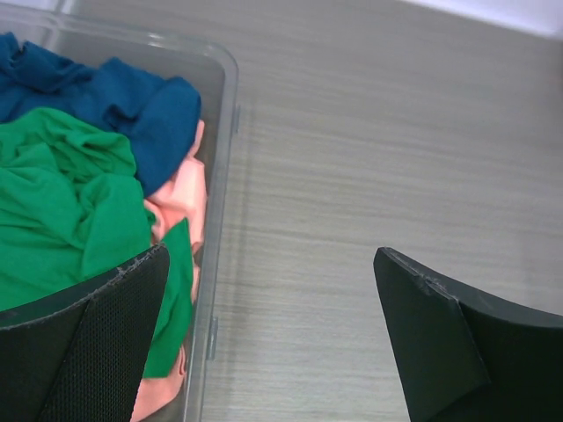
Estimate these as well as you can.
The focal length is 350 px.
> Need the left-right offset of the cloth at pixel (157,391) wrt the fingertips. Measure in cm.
That's 10.9 cm to the left.
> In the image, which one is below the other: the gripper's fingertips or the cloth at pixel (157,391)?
In the image, the cloth at pixel (157,391) is below the gripper's fingertips.
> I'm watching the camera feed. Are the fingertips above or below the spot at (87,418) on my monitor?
In the camera image, the fingertips are above the spot at (87,418).
